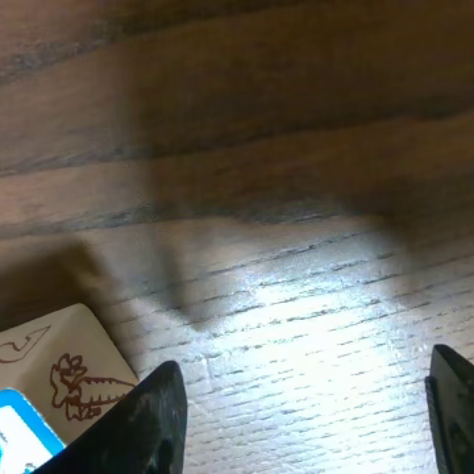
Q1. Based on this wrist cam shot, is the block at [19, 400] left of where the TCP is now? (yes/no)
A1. yes

